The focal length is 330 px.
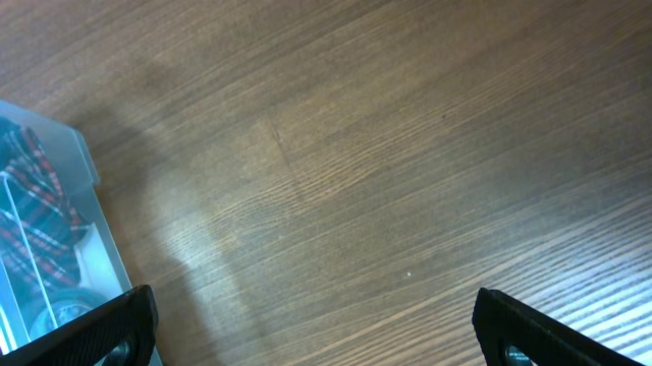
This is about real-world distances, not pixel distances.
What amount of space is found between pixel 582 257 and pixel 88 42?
1.724 feet

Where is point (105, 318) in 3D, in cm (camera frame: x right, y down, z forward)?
(-4.8, 3.0, 7.2)

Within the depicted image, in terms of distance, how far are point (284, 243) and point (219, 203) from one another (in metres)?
0.075

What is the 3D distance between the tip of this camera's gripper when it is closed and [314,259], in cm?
21.3

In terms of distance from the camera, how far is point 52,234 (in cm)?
27.3

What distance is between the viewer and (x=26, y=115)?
11.74 inches

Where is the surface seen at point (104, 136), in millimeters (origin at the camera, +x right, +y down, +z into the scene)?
(-230, -48, 345)

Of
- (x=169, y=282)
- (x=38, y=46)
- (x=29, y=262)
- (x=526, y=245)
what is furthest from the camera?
(x=38, y=46)

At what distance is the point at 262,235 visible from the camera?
0.313 metres

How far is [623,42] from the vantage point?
28.0cm

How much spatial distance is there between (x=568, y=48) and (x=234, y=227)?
1.119 ft

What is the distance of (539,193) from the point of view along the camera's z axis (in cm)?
28.1

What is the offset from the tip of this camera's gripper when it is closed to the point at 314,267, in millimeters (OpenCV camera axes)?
(-8, 44, 209)

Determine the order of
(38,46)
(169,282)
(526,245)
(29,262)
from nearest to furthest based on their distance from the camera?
1. (29,262)
2. (526,245)
3. (169,282)
4. (38,46)

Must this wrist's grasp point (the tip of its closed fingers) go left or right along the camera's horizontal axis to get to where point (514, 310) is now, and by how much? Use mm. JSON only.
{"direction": "right", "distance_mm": 46}

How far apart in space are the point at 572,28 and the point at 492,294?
0.310m

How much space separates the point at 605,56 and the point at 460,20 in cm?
12.4

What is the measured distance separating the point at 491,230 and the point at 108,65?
416 mm

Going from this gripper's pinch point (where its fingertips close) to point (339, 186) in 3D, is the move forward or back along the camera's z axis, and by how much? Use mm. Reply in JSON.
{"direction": "forward", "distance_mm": 211}

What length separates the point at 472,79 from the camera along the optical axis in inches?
11.63

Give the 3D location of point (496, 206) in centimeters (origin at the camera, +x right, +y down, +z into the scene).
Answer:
(15.0, 2.2, 28.5)

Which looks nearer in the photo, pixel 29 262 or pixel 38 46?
pixel 29 262

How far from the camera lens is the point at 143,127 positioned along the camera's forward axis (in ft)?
1.114

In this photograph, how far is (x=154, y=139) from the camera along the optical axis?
33.7 cm

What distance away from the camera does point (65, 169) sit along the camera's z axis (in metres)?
0.311

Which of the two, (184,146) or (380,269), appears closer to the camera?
(380,269)
